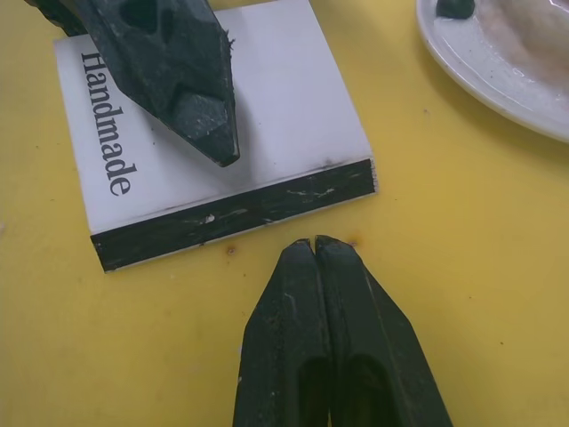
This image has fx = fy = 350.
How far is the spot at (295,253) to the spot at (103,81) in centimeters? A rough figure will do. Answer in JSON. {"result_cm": 8}
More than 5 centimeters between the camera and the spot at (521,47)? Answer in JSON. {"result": true}
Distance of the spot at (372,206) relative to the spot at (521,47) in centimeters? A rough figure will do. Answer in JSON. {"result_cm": 8}
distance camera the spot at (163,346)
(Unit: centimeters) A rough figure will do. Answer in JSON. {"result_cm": 9}
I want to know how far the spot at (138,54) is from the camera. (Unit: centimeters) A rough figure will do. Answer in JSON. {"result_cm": 8}
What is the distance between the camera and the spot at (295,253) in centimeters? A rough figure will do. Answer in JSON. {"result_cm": 9}
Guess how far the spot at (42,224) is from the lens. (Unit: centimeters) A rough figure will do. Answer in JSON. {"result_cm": 10}
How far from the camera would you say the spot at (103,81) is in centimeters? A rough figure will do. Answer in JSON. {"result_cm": 11}
